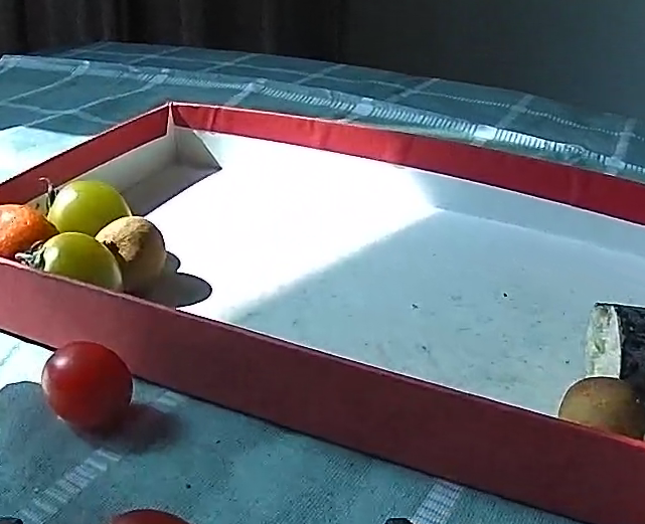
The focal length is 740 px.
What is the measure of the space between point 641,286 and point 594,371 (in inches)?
3.58

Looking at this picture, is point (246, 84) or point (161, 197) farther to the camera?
point (246, 84)

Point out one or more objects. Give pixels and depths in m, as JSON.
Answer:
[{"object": "brown fruit", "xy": [134, 250], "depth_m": 0.274}, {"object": "red box", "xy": [364, 406], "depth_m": 0.202}]

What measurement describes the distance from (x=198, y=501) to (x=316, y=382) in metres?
0.045

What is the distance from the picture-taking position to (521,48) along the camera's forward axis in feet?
3.957

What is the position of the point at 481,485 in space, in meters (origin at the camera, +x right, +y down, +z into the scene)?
(0.045, 0.060, 0.198)

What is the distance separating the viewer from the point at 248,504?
19.1cm

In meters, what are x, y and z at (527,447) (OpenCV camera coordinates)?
(0.054, 0.046, 0.185)

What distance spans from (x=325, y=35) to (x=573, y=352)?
1.238 metres

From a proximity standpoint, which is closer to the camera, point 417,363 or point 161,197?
point 417,363

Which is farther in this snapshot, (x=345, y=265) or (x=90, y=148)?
(x=90, y=148)

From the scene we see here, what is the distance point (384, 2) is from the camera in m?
1.339

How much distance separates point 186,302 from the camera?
0.281m

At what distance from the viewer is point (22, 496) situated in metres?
0.186

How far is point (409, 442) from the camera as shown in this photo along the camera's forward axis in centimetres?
20.1

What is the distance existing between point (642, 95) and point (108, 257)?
1.058 m

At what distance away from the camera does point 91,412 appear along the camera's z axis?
0.208 meters

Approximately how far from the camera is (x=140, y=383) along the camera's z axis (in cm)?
23.6
